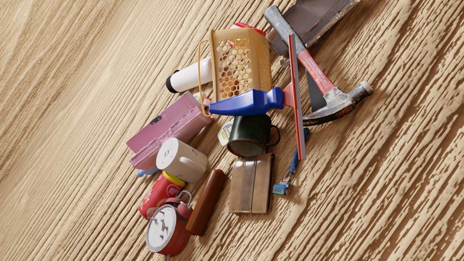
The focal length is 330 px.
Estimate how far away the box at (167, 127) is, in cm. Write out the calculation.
Edges: (130, 162), (200, 105)
Real size ≈ 24.1 cm
Apparent size = √((200 − 130)² + (162 − 105)²) = 90 px
Depth = focal length × real size / apparent size = 330 × 24.1 / 90 = 88.4 cm
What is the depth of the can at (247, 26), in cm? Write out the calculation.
Edges: (228, 43), (263, 31)
Real size ≈ 9.9 cm
Apparent size = √((263 − 228)² + (43 − 31)²) = 37 px
Depth = focal length × real size / apparent size = 330 × 9.9 / 37 = 88.3 cm
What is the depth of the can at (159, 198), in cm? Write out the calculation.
Edges: (174, 176), (145, 219)
Real size ≈ 13.1 cm
Apparent size = √((174 − 145)² + (219 − 176)²) = 52 px
Depth = focal length × real size / apparent size = 330 × 13.1 / 52 = 83.1 cm
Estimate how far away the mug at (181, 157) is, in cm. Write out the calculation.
Edges: (159, 149), (205, 172)
Real size ≈ 12.4 cm
Apparent size = √((205 − 159)² + (172 − 149)²) = 51 px
Depth = focal length × real size / apparent size = 330 × 12.4 / 51 = 80.2 cm
